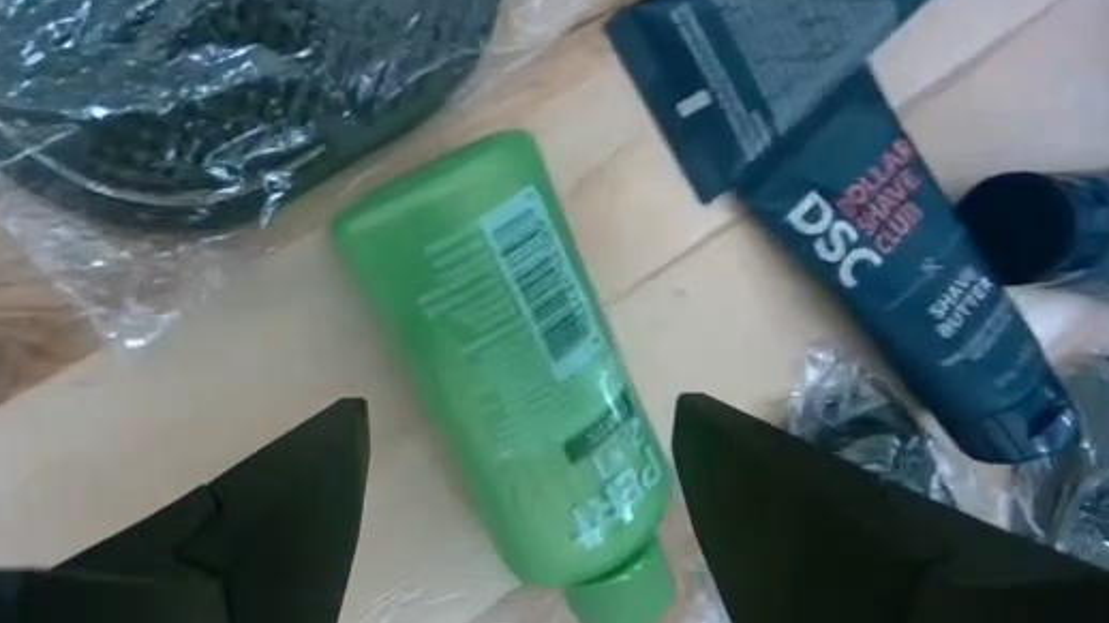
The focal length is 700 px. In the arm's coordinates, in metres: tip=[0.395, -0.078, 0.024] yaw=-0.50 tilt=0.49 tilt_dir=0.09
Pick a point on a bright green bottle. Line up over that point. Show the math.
Bright green bottle: pixel (517, 386)
Going straight down, the gripper lands at: (516, 409)
Error right in the picture ≈ 0.000 m
Error up in the picture ≈ 0.004 m
Picture right, in the arm's axes = (cos(yaw), sin(yaw)) = (cos(-0.50), sin(-0.50)) = (0.878, -0.479)
Picture up, in the arm's axes = (-sin(yaw), cos(yaw)) = (0.479, 0.878)
Move = error right * picture right + error up * picture up = 0.000 * (0.878, -0.479) + 0.004 * (0.479, 0.878) = (0.002, 0.004) m
New position = tip + move = (0.395, -0.078) + (0.002, 0.004) = (0.397, -0.074) m
Length of the move = sqrt(0.002^2 + 0.004^2) = 0.004 m
Lined up to begin with (within 0.02 m)? 0.004 < 0.02, so yes
